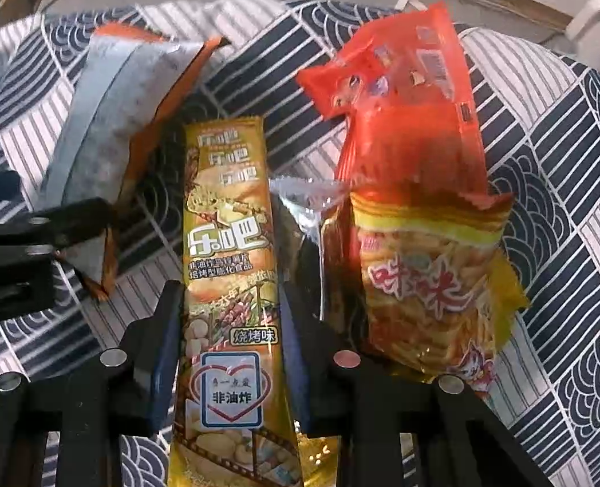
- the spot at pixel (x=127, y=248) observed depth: 20 cm
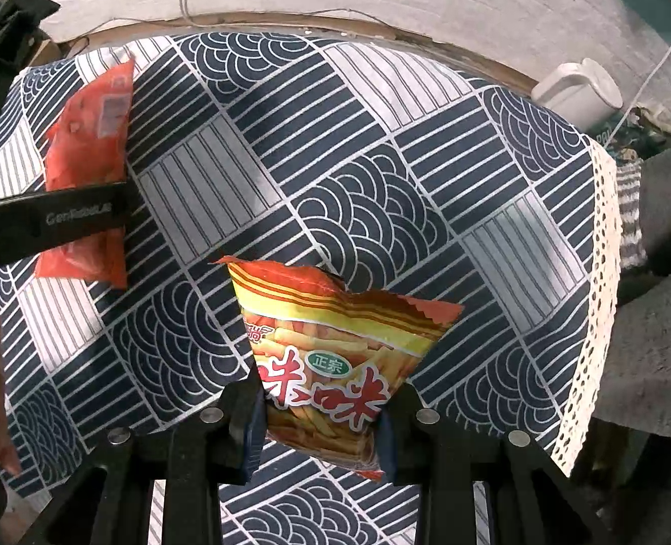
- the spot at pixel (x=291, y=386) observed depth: 9 cm
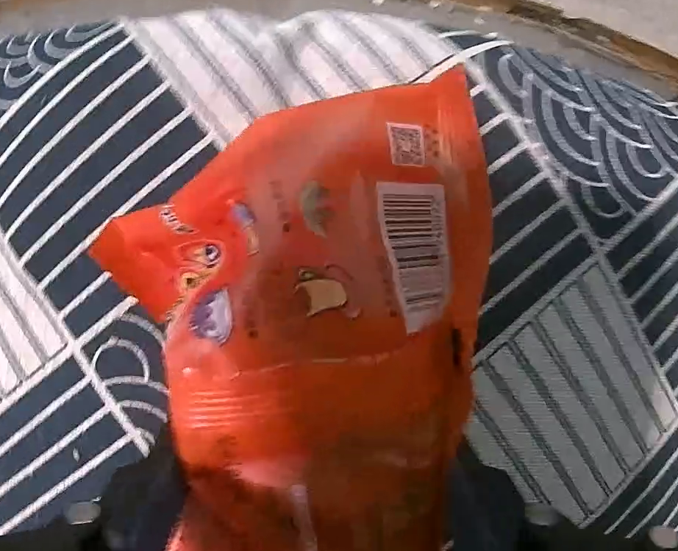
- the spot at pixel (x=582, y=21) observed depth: 57 cm
